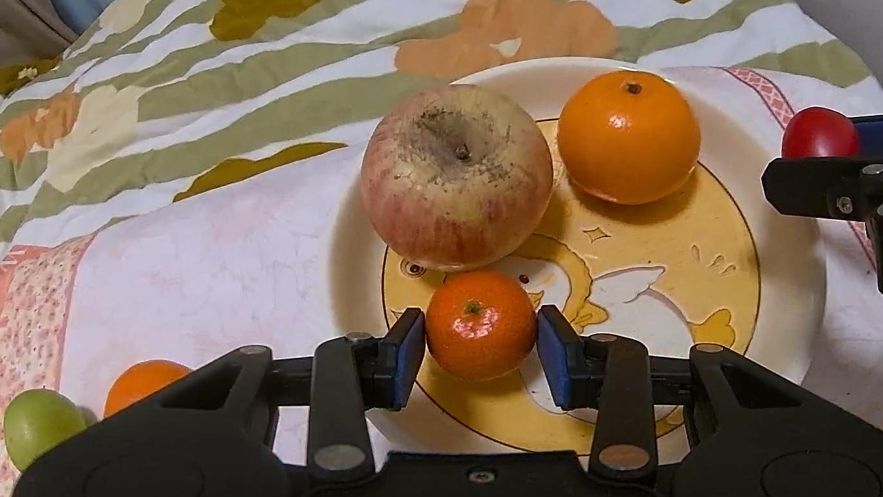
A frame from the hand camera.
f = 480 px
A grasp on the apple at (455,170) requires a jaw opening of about 69 millimeters.
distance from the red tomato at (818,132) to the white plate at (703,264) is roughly 78 millimeters
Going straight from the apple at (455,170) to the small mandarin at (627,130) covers 72 millimeters.
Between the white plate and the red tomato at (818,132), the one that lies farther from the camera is the white plate.
